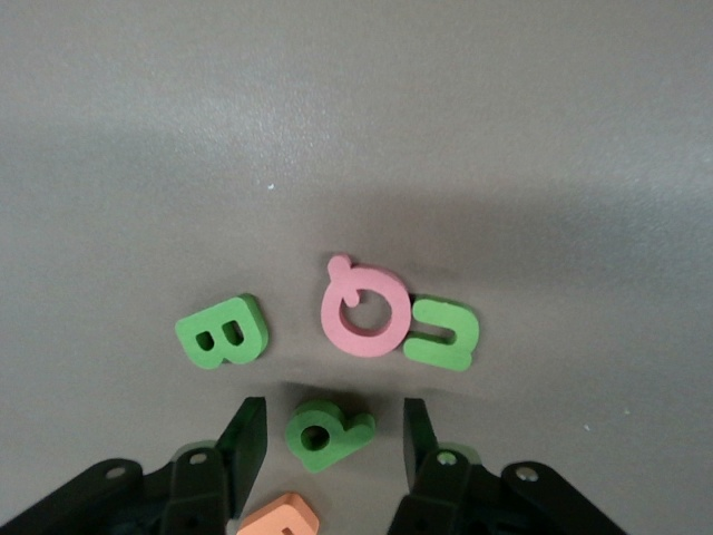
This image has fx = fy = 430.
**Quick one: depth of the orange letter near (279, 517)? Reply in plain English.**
The orange letter near (279, 517) has a depth from the camera of 176 mm.

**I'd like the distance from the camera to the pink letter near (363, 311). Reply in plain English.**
Relative to the camera, the pink letter near (363, 311) sits at a depth of 159 mm.

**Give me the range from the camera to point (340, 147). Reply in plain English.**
The distance from the camera to point (340, 147) comes out to 149 mm.

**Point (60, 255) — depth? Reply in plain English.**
The z-distance from the camera to point (60, 255) is 170 mm.

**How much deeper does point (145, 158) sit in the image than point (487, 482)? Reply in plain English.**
Behind point (487, 482), at a greater camera distance, sits point (145, 158), by 46 mm.

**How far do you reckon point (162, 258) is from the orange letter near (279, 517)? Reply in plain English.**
The estimated distance from the orange letter near (279, 517) to point (162, 258) is 115 mm.

